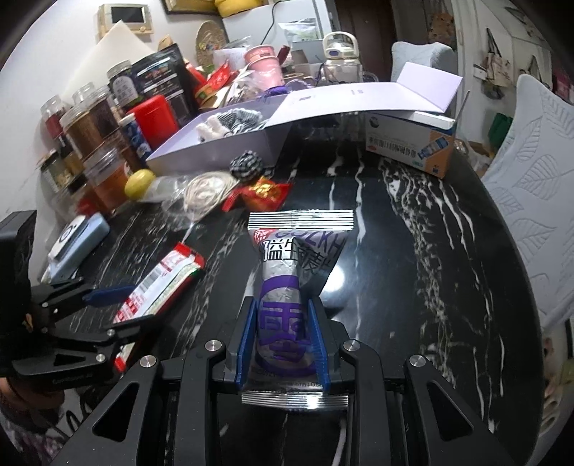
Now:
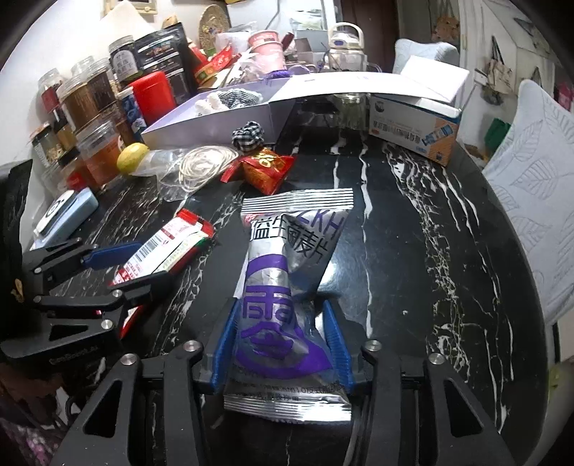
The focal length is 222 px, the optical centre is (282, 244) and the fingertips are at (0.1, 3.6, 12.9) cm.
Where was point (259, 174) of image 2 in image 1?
[257, 204]
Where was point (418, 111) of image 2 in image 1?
[412, 125]
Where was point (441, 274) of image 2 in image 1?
[431, 296]
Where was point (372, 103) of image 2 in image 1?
[367, 119]
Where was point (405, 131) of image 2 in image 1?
[401, 146]
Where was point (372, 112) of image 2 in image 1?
[367, 128]
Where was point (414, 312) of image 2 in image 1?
[400, 334]
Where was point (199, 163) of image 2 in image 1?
[202, 192]
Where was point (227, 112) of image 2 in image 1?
[226, 139]
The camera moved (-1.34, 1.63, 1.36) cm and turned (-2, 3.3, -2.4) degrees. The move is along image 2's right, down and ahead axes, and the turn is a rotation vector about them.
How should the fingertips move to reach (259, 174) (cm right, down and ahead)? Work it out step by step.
In image 1: (257, 204)
Lens distortion: too large to triangulate
Depth by eye ≈ 18.7 cm
Right of the camera ≈ -2.0 cm
Down from the camera ≈ -6.2 cm
From the fingertips = (right, down, depth) - fingertips = (-2.0, -6.2, 18.7) - (0.1, 3.6, 12.9) = (-2.1, -9.8, 5.8) cm
If I closed now, would that point be between the fingertips? no
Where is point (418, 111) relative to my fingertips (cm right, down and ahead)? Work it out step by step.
In image 1: (412, 125)
Lens distortion: too large to triangulate
Depth by eye ≈ 18.6 cm
Right of the camera ≈ 15.7 cm
Down from the camera ≈ -15.4 cm
From the fingertips = (right, down, depth) - fingertips = (15.7, -15.4, 18.6) - (0.1, 3.6, 12.9) = (15.6, -19.0, 5.7) cm
If I closed now, would that point be between the fingertips? no
